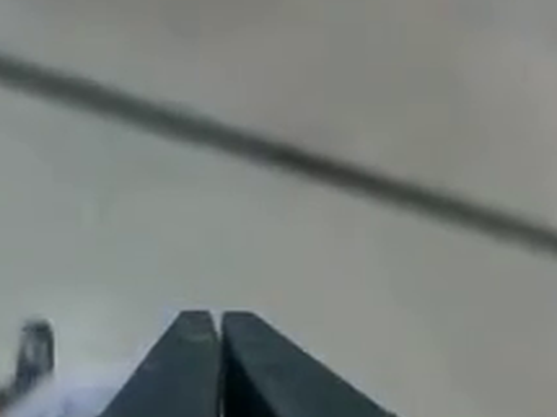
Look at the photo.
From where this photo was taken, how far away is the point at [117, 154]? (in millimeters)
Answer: 1513 millimeters.
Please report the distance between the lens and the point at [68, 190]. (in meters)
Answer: 1.425 meters.
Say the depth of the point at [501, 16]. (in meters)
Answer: 2.198 meters.
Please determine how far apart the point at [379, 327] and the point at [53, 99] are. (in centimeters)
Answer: 72.2 centimeters.
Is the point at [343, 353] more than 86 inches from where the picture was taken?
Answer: Nope.
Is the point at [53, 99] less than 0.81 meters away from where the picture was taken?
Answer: Nope.
